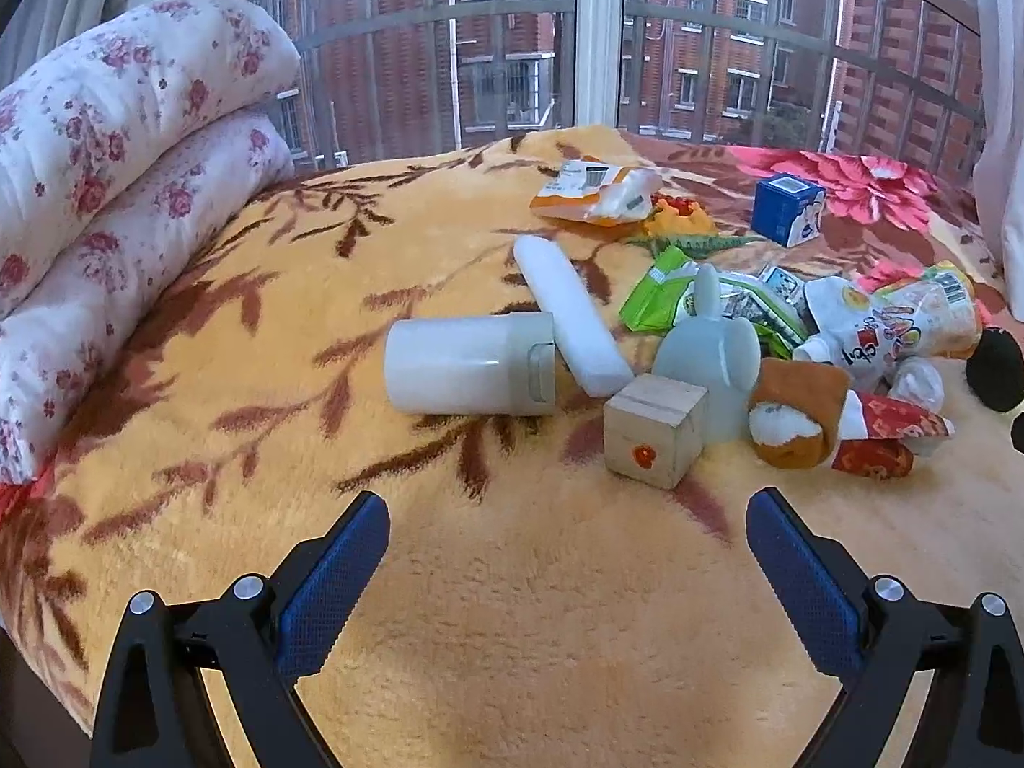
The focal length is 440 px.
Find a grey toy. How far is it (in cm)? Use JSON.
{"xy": [704, 368], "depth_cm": 19.7}
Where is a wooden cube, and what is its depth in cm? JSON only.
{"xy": [657, 440], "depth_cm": 17.3}
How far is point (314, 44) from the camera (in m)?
0.499
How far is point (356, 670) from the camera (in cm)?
10.6
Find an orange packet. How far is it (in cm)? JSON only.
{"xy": [596, 191], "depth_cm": 30.7}
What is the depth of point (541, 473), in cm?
18.5
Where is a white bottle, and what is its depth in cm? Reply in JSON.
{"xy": [469, 375], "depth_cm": 18.9}
